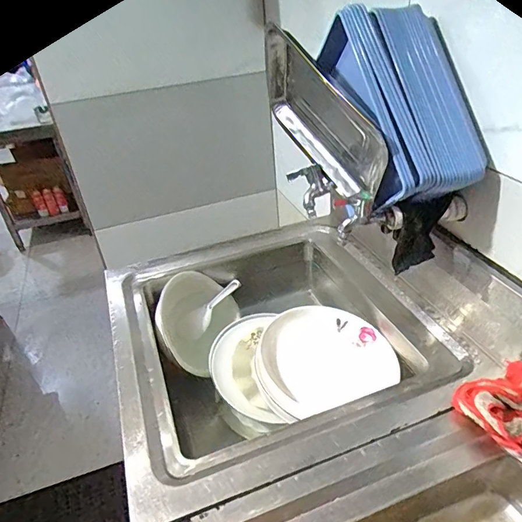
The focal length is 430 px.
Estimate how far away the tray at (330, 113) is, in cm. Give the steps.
Endpoints: (265, 42), (383, 177)
Physical span: about 31.4 cm
Span in the image = sqrt((383 - 265)^2 + (177 - 42)^2) = 179 px
Depth = focal length * physical span / span in the image = 430 * 31.4 / 179 = 75.4 cm
